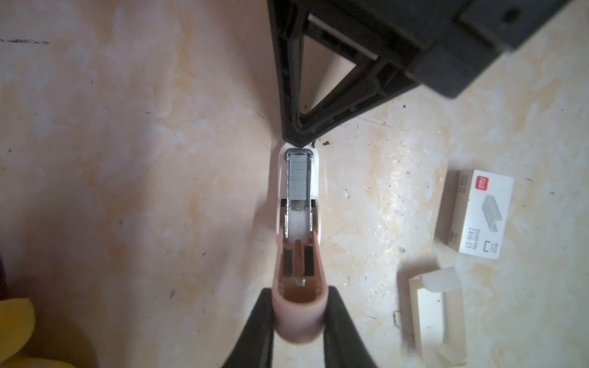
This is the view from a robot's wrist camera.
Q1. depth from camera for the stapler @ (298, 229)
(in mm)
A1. 128 mm

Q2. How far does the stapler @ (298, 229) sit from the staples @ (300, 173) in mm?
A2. 32 mm

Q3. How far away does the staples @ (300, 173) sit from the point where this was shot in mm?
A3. 131 mm

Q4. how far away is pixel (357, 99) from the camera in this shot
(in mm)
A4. 96 mm

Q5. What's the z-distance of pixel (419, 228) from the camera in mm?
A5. 155 mm

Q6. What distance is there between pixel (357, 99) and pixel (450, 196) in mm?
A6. 114 mm

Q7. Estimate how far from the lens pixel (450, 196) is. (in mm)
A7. 155 mm

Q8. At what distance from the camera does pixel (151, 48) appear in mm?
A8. 138 mm

